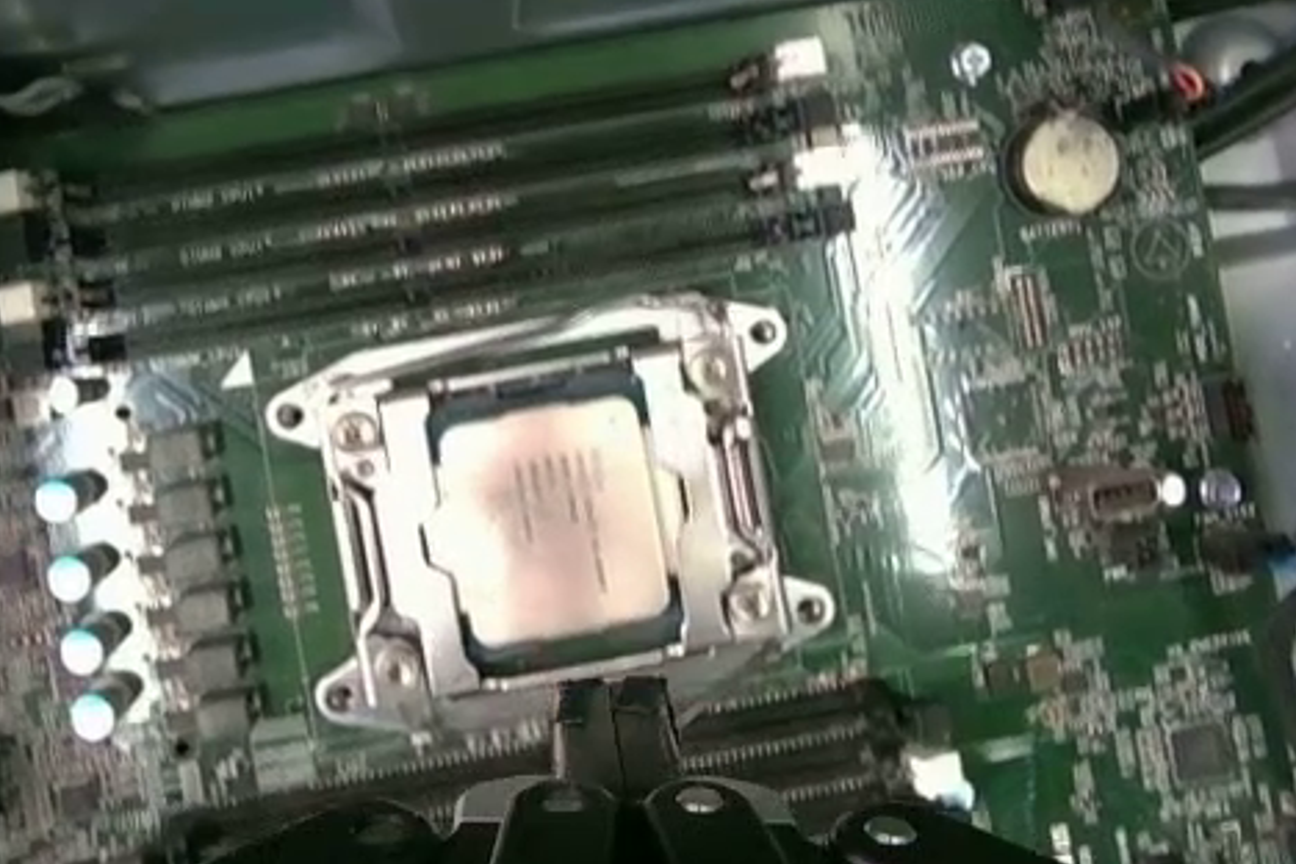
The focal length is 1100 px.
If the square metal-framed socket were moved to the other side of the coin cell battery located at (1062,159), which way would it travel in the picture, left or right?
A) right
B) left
A

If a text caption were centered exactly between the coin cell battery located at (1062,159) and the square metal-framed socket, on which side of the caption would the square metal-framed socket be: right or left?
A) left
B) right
A

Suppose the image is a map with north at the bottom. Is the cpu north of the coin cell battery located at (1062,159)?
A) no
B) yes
B

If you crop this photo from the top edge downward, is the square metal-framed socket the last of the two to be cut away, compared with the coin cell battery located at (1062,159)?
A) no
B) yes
B

